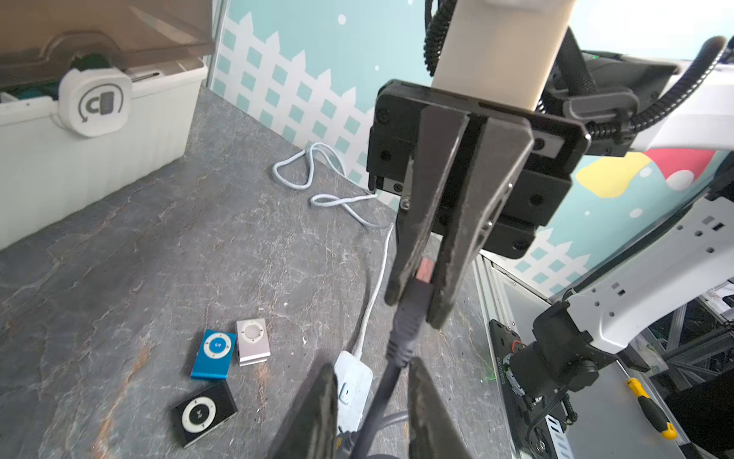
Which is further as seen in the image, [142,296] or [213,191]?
[213,191]

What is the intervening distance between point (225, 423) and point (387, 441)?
6.34 inches

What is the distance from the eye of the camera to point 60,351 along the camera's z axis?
21.4 centimetres

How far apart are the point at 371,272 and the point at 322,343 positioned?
153 mm

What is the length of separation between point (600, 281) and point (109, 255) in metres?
0.576

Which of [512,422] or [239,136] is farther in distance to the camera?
[239,136]

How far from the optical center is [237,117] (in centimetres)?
56.1

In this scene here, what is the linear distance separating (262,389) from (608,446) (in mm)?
582

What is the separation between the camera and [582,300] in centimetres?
37.7

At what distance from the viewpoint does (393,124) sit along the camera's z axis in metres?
0.136

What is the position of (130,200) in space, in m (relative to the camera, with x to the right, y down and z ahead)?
(-0.275, -0.032, 0.323)

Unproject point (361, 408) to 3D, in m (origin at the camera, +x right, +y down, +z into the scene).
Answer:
(-0.005, 0.164, 0.275)

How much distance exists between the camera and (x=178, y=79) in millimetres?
296

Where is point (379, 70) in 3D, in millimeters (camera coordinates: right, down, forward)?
(26, -297, 544)

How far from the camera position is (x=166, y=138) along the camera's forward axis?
0.338 metres

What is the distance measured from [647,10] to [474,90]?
1.852 ft

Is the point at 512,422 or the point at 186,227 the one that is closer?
the point at 186,227

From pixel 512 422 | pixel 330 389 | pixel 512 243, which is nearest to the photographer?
pixel 330 389

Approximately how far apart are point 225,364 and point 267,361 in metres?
0.044

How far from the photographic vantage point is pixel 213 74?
0.611m

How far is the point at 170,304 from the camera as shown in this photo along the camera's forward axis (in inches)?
10.78

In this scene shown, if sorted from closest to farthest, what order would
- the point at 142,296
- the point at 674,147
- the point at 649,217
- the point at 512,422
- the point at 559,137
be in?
the point at 559,137
the point at 674,147
the point at 142,296
the point at 512,422
the point at 649,217

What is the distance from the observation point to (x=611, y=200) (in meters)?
0.587
